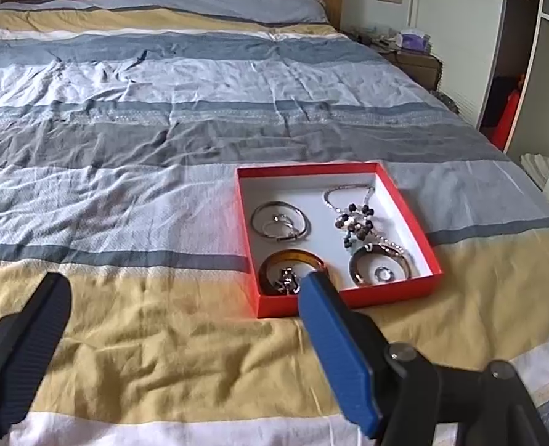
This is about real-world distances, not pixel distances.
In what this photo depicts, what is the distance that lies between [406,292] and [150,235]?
29.5 cm

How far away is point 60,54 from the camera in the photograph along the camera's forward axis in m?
0.972

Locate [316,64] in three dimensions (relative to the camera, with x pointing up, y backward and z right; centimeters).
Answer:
(45.9, -105.0, 14.0)

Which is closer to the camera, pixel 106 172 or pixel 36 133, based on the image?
pixel 106 172

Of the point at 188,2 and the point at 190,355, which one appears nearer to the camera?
the point at 190,355

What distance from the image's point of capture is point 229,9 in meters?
1.440

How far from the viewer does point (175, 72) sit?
0.888m

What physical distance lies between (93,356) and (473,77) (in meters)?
1.824

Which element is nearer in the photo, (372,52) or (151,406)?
(151,406)

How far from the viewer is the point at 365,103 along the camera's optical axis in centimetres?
83.9

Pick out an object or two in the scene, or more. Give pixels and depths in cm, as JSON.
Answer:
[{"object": "red box", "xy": [355, 257], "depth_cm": 43.3}]

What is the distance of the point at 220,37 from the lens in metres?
1.207

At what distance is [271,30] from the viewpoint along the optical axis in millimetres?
1393

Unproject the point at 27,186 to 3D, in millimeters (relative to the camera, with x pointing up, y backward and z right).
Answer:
(44, -446, -342)

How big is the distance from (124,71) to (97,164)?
484 mm

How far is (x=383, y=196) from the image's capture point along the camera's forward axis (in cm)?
51.5

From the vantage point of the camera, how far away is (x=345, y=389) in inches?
3.47

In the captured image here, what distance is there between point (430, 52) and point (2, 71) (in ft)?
6.599
